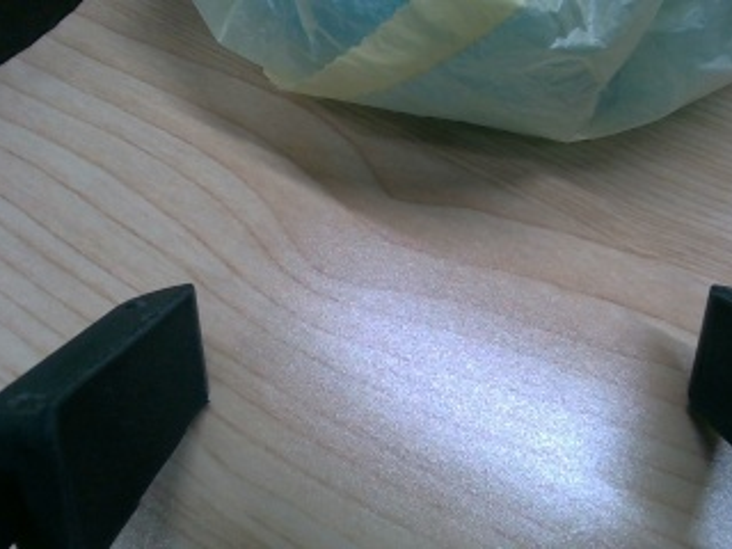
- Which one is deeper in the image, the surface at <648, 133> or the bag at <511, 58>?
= surface at <648, 133>
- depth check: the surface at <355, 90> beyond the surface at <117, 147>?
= no
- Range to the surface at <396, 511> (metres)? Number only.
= 0.087
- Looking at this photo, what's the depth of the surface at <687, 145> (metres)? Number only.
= 0.118
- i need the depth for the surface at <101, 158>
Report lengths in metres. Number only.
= 0.127
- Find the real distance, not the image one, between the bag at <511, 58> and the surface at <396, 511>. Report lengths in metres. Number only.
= 0.080
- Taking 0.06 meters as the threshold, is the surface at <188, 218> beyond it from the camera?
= yes
